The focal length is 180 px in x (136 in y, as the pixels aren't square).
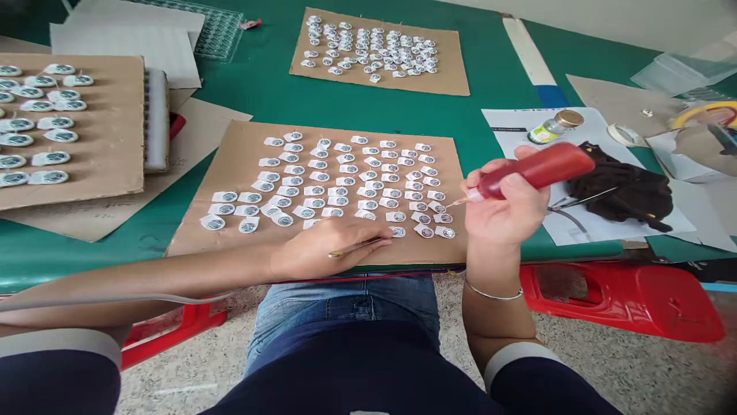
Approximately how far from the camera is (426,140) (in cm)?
35.5

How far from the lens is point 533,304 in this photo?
2.888 ft

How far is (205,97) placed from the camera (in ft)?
1.083

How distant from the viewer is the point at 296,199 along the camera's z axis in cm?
26.6

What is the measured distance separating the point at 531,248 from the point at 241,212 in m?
0.467

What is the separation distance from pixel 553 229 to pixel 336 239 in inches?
15.19

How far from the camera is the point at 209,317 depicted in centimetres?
73.3

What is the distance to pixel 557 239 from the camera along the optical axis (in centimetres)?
30.6

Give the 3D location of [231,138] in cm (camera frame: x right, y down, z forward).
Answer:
(-24.0, -14.6, 29.6)

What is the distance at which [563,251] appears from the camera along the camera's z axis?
314mm

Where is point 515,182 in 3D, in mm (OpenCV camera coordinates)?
(112, -24, 144)

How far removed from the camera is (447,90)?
1.397 ft

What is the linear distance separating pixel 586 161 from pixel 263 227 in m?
0.337

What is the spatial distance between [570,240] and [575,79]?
0.619 metres

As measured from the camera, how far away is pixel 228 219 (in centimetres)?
24.2

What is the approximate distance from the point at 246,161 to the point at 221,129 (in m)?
0.096

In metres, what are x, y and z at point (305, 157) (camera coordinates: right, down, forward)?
(-0.118, -0.107, 0.301)
